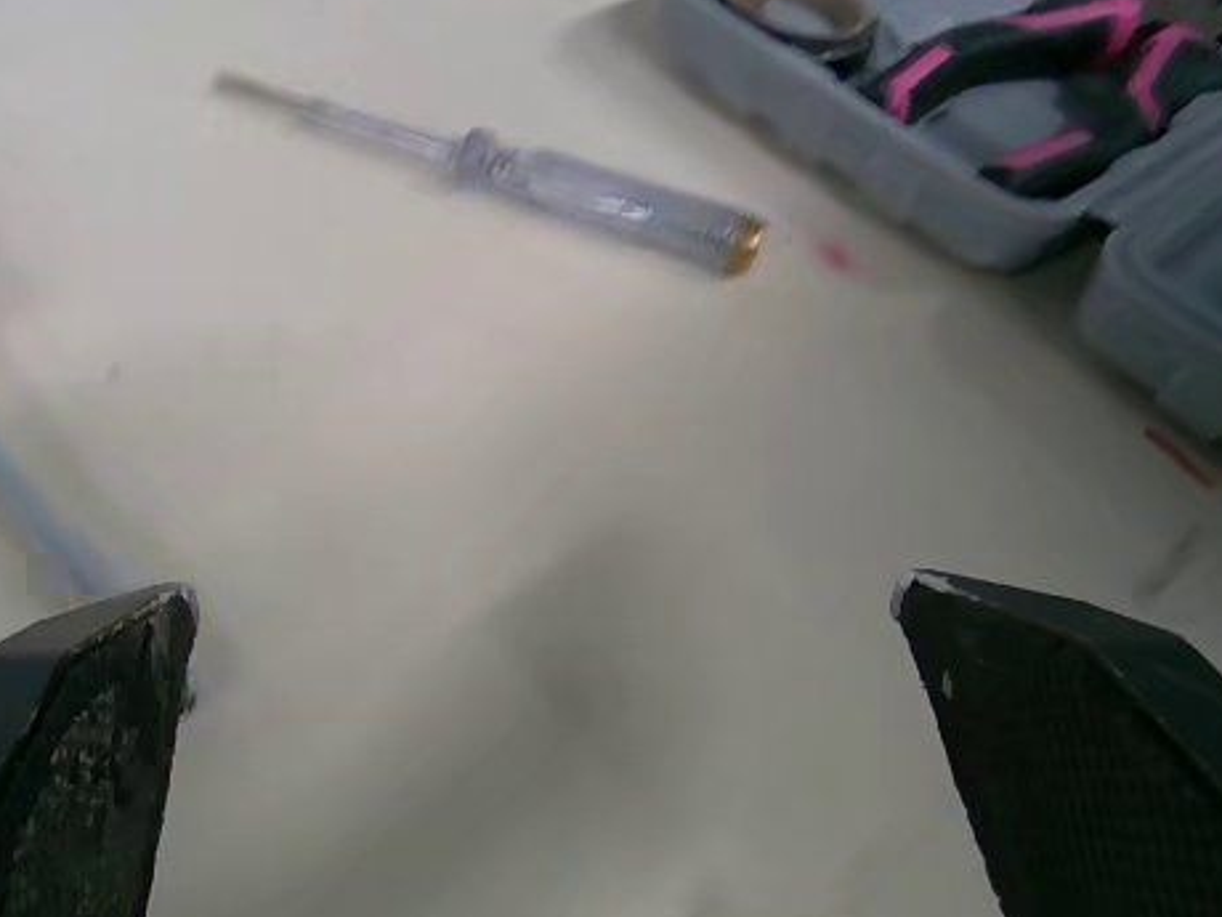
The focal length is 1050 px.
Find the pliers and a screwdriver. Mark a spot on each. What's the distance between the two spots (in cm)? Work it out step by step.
Pliers: pixel (1151, 43), depth ≈ 25.8 cm
Screwdriver: pixel (697, 229), depth ≈ 21.7 cm
Offset in the image plane ≈ 13.6 cm
Depth offset = 25.8 − 21.7 = 4.1 cm
Distance = √(offset in the image plane² + depth offset²) = √(13.6² + 4.1²) = 14.2 cm
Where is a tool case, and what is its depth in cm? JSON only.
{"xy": [1191, 304], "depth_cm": 19.7}
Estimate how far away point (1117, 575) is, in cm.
17.9
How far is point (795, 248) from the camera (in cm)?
22.1
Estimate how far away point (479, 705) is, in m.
0.154
